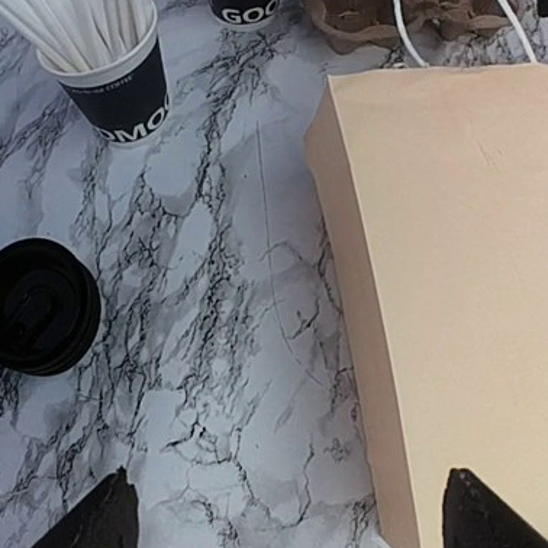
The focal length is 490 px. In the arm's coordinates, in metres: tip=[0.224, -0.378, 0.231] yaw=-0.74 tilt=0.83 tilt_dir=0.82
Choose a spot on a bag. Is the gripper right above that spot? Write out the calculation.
Bag: pixel (538, 345)
Where the gripper would land: (287, 461)
Offset right in the picture ≈ 0.120 m
Offset up in the picture ≈ 0.048 m
Picture right, in the arm's axes = (cos(yaw), sin(yaw)) = (cos(-0.74), sin(-0.74)) = (0.738, -0.674)
Picture up, in the arm's axes = (-sin(yaw), cos(yaw)) = (0.674, 0.738)
Move = offset right × picture right + offset up × picture up = 0.120 × (0.738, -0.674) + 0.048 × (0.674, 0.738) = (0.121, -0.045) m
Goal = tip + move = (0.224, -0.378) + (0.121, -0.045) = (0.345, -0.423) m
Length of the move = √(0.121² + (-0.045)²) = 0.129 m
Lined up (within 0.02 m)? 0.129 ≥ 0.02, so no
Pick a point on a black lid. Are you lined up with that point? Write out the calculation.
Black lid: pixel (35, 308)
Where the gripper would land: (287, 461)
Offset right in the picture ≈ -0.171 m
Offset up in the picture ≈ 0.094 m
Picture right, in the arm's axes = (cos(yaw), sin(yaw)) = (cos(-0.74), sin(-0.74)) = (0.738, -0.674)
Picture up, in the arm's axes = (-sin(yaw), cos(yaw)) = (0.674, 0.738)
Move = offset right × picture right + offset up × picture up = -0.171 × (0.738, -0.674) + 0.094 × (0.674, 0.738) = (-0.063, 0.185) m
Goal = tip + move = (0.224, -0.378) + (-0.063, 0.185) = (0.161, -0.193) m
Length of the move = √((-0.063)² + 0.185²) = 0.195 m
Lined up (within 0.02 m)? 0.195 ≥ 0.02, so no
